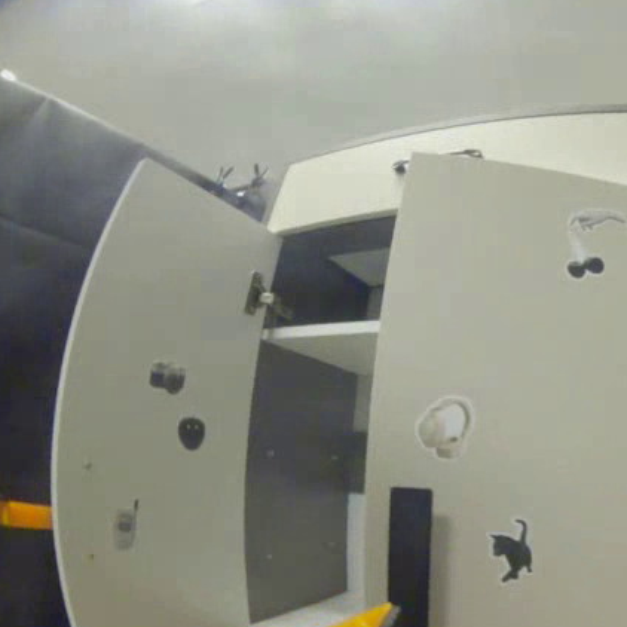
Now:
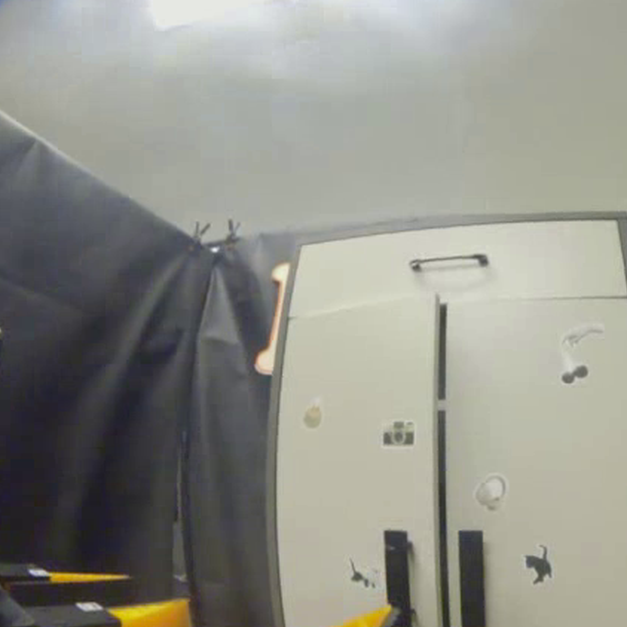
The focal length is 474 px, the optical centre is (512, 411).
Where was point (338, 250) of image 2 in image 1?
[325, 163]
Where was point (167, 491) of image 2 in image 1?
hidden
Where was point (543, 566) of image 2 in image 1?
[516, 542]
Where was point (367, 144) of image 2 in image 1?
[421, 99]
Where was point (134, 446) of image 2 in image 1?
hidden
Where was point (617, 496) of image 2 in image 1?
out of view
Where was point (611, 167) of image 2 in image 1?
out of view
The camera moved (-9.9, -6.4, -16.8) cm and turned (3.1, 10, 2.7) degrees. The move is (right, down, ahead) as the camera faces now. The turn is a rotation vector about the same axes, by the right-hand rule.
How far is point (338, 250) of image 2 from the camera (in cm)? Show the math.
Same point in image 1: (325, 163)
Lens distortion: too large to triangulate
Depth by eye ≈ 69.3 cm
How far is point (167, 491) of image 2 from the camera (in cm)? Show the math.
Same point in image 1: hidden, so can't triangulate
Depth by eye ≈ 80.9 cm
